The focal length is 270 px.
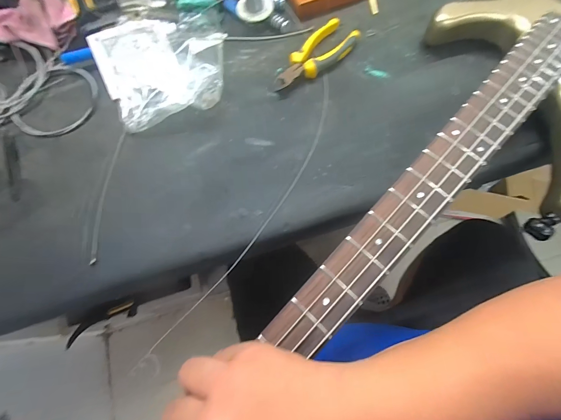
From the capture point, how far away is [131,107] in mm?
362

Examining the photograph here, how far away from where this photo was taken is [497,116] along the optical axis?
28.8cm

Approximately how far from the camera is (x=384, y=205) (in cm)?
26.2

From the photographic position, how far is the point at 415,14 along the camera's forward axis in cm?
42.0

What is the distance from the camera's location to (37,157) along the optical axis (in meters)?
0.351

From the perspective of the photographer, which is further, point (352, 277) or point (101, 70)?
point (101, 70)

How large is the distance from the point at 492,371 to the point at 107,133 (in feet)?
1.492

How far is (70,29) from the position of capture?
41.4cm

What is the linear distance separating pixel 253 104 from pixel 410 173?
226 mm

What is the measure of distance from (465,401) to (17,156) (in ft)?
1.723

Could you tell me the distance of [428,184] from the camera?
0.266 m

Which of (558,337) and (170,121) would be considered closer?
(558,337)

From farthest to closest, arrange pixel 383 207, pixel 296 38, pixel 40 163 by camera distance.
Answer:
pixel 296 38 > pixel 40 163 > pixel 383 207

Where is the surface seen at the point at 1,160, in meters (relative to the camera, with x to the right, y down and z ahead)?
(-0.359, -0.064, 0.351)

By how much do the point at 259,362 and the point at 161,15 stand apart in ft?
1.513

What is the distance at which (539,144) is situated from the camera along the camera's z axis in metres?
0.340

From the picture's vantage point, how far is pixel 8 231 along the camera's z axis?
1.060ft

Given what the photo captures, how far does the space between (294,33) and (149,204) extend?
1.081 feet

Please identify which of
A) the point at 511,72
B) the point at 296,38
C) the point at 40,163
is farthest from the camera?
the point at 296,38

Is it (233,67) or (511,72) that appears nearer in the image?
(511,72)

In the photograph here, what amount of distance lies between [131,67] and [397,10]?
0.414m

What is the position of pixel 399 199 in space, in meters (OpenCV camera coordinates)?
(0.114, -0.010, 0.262)

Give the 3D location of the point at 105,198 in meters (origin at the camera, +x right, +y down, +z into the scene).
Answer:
(-0.215, -0.015, 0.335)
